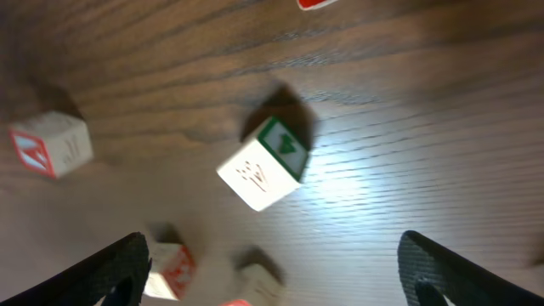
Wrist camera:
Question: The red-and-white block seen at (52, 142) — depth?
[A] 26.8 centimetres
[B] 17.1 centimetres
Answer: B

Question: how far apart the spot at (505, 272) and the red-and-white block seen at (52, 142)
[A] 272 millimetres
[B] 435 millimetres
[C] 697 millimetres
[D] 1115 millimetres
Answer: A

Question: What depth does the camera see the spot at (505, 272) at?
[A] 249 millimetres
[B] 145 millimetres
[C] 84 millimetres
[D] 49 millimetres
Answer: B

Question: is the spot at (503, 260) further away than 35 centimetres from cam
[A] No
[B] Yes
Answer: A

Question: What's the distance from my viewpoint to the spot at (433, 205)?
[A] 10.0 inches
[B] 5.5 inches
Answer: B

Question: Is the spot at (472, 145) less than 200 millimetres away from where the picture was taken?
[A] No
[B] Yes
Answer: B

